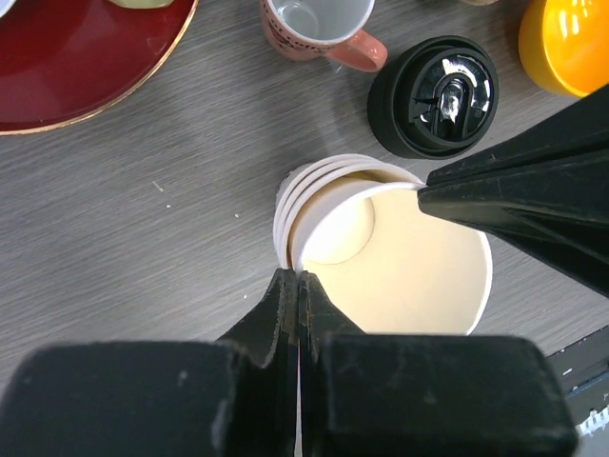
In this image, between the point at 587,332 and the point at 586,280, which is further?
the point at 587,332

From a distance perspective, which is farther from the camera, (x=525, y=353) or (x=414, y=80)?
(x=414, y=80)

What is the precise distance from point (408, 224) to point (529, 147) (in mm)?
97

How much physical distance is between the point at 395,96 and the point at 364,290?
5.82 inches

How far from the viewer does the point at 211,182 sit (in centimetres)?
31.0

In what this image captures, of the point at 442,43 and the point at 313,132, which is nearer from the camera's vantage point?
the point at 442,43

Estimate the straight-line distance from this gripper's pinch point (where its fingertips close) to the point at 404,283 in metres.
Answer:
0.076

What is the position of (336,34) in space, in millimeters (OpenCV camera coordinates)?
(22, -136, 258)

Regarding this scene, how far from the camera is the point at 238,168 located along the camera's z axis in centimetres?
31.2

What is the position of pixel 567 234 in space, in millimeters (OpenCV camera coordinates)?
(78, 1, 110)

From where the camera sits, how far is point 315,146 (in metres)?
0.322

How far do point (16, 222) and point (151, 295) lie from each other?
115 mm

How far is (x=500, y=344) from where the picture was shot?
3.4cm

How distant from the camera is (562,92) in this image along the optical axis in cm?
30.6

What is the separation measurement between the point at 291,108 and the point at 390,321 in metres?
0.200

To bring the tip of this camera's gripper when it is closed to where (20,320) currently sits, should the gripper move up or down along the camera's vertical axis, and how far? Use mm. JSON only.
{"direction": "down", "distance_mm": 54}

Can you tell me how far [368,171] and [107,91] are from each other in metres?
0.213

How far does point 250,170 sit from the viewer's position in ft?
1.032

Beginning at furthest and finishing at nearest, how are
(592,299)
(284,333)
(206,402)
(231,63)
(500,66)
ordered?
(592,299)
(500,66)
(231,63)
(284,333)
(206,402)

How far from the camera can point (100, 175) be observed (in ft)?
0.955

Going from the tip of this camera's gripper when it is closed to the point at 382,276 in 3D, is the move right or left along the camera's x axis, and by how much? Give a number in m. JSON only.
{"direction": "right", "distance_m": 0.047}

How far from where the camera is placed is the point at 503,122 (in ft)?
1.164

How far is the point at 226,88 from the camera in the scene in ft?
0.979

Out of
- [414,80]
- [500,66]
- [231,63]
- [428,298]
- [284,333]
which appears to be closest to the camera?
[284,333]

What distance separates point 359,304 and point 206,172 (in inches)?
6.94

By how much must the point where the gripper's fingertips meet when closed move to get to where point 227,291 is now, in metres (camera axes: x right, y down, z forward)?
(-0.065, 0.036, 0.181)

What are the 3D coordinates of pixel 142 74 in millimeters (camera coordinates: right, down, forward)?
(-118, -112, 267)
